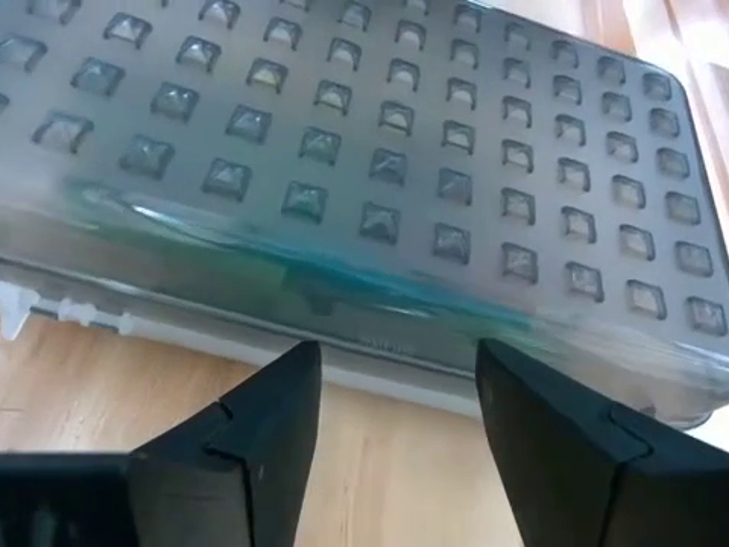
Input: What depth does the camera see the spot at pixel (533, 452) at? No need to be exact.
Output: 8 cm.
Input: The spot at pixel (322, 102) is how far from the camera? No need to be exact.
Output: Around 12 cm.
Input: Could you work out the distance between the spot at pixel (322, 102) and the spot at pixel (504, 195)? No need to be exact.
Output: Around 5 cm, point to point.
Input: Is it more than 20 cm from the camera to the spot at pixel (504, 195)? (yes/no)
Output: No
